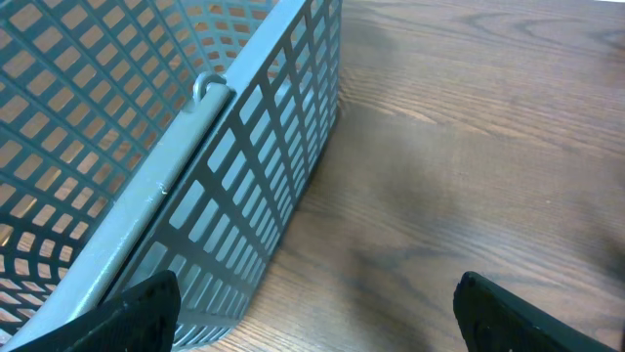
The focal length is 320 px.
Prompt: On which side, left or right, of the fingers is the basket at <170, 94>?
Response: left

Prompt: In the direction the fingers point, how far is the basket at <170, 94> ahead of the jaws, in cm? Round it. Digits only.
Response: 38

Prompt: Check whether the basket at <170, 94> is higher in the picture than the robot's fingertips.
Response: yes

